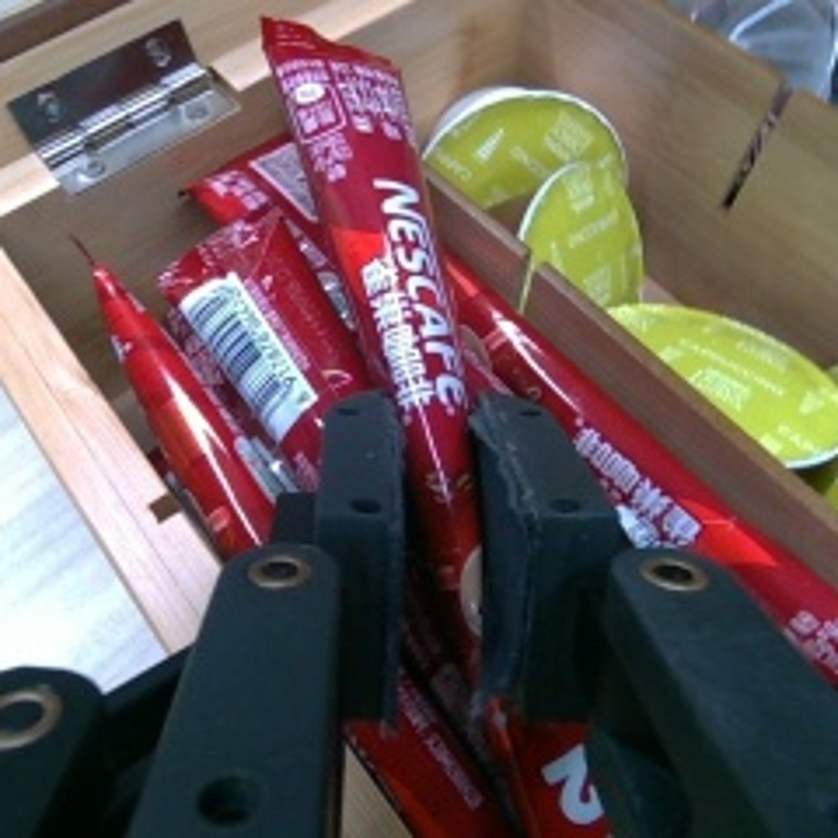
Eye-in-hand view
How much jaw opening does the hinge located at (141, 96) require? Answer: 1.9 cm
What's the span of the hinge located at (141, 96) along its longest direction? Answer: 3.8 cm
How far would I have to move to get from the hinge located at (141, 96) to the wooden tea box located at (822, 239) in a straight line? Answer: 14.4 cm
